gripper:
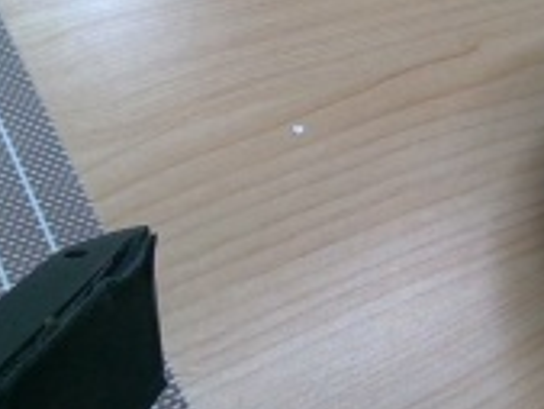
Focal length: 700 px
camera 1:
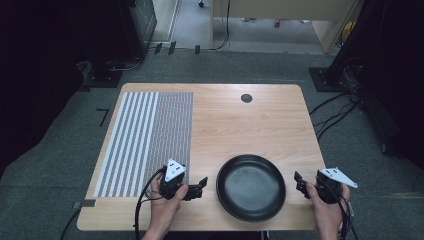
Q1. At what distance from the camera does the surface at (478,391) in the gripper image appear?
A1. 6.7 in

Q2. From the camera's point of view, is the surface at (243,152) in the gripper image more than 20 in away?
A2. no

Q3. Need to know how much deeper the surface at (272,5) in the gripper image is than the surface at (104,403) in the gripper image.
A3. 6.7 in

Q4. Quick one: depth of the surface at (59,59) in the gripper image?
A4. 9.0 in

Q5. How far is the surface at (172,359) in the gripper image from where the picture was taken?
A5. 6.7 in

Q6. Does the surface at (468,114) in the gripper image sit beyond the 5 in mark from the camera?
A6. yes

